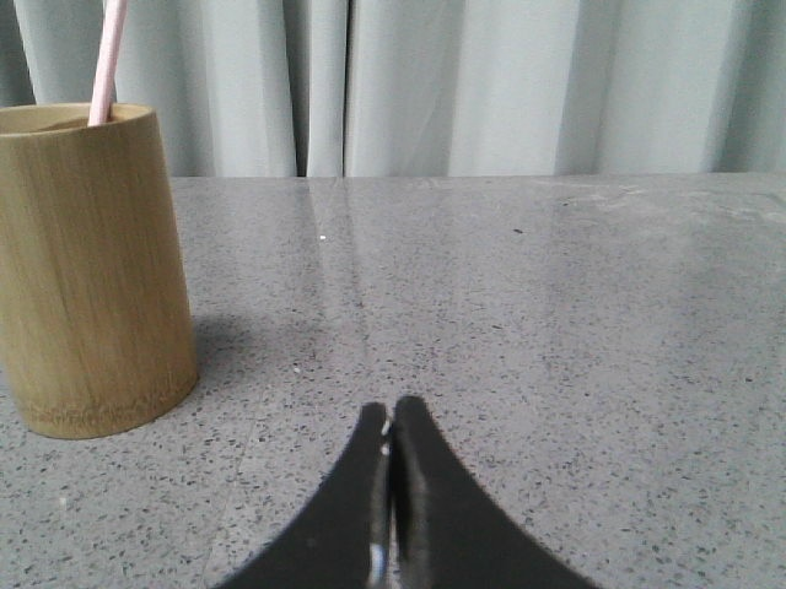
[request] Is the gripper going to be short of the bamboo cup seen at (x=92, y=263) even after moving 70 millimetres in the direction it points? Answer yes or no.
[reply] Yes.
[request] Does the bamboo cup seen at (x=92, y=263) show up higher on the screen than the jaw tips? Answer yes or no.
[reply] Yes.
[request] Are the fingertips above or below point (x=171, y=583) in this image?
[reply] Above.
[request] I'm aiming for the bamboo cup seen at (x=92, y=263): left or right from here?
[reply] Left.
